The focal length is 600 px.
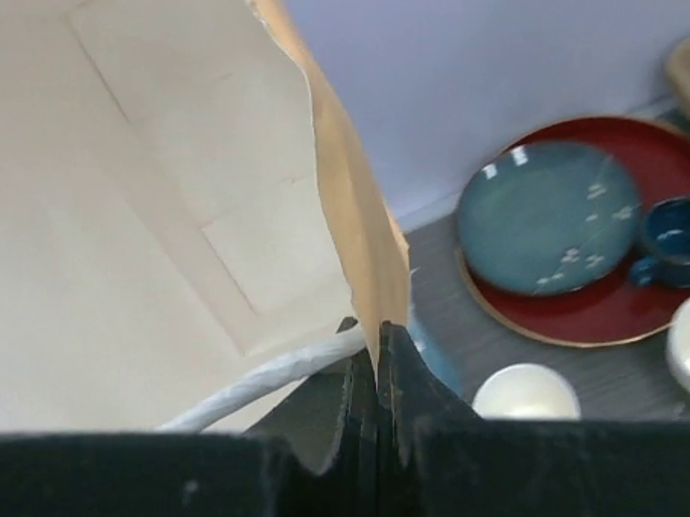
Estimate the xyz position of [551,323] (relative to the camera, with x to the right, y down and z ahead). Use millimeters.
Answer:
(224, 71, 632)

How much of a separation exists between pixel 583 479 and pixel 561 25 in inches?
26.62

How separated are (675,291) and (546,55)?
0.955 ft

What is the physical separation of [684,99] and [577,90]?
0.119m

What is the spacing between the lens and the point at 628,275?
1.916 feet

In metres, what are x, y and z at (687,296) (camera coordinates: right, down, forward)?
(0.352, 0.039, 0.585)

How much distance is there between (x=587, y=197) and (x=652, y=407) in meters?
0.250

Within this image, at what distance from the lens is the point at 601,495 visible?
0.031m

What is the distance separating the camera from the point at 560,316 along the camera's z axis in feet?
2.073

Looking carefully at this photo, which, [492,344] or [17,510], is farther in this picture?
[492,344]

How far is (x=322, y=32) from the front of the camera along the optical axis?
1.888 ft

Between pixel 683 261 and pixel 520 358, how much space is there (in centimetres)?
19.2

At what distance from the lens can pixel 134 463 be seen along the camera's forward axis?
1.35 inches

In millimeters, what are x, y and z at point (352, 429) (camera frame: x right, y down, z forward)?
(1, 23, 81)

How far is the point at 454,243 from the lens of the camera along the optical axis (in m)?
0.745

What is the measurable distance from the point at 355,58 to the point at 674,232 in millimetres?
375

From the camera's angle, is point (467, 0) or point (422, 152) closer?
point (467, 0)

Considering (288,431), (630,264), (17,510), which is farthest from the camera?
(630,264)

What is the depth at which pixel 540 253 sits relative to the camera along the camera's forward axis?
672mm

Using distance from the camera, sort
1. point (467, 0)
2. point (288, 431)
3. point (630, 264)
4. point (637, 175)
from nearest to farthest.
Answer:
point (288, 431), point (467, 0), point (630, 264), point (637, 175)

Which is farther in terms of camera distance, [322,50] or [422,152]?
[422,152]

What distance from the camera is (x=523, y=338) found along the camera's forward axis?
25.44 inches

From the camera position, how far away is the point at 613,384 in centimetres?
58.3
